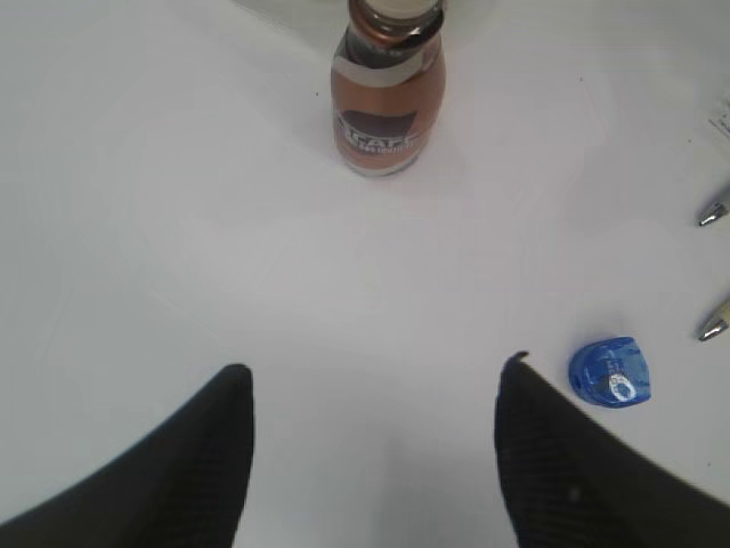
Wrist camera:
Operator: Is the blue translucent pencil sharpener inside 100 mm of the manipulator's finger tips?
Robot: No
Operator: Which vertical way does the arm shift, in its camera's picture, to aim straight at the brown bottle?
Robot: Up
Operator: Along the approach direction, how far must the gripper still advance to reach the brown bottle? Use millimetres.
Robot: 145 mm
